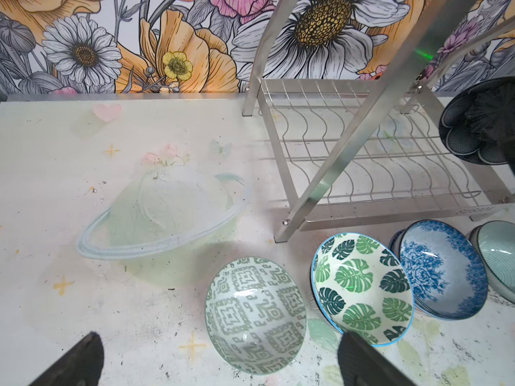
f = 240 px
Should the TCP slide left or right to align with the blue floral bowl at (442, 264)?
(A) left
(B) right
(B) right
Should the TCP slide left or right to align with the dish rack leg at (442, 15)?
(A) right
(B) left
(A) right
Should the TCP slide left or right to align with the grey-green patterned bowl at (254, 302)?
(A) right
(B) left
(A) right
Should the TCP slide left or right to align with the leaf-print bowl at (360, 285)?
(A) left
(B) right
(B) right
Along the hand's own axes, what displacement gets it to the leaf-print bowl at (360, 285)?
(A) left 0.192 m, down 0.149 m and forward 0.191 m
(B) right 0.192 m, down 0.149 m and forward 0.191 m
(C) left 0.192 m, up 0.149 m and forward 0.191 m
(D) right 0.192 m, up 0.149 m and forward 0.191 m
(B) right 0.192 m, down 0.149 m and forward 0.191 m
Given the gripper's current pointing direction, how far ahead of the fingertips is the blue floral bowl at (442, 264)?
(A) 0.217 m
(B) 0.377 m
(A) 0.217 m
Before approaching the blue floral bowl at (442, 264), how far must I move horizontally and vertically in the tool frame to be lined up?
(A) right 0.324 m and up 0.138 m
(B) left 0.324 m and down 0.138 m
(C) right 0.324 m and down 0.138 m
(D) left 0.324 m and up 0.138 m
(C) right 0.324 m and down 0.138 m
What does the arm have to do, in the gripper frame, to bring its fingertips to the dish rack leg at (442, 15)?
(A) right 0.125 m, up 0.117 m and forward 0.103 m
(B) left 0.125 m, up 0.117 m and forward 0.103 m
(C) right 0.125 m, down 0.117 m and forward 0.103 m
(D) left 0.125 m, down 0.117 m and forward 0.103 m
(A) right 0.125 m, up 0.117 m and forward 0.103 m
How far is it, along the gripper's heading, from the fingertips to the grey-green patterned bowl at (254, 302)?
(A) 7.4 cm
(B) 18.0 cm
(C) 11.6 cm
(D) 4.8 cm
(B) 18.0 cm
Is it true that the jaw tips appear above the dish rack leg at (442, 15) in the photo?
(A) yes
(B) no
(B) no
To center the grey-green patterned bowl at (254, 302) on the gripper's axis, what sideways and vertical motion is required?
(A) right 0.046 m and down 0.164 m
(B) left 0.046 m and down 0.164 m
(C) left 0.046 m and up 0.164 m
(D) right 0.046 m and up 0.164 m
(A) right 0.046 m and down 0.164 m
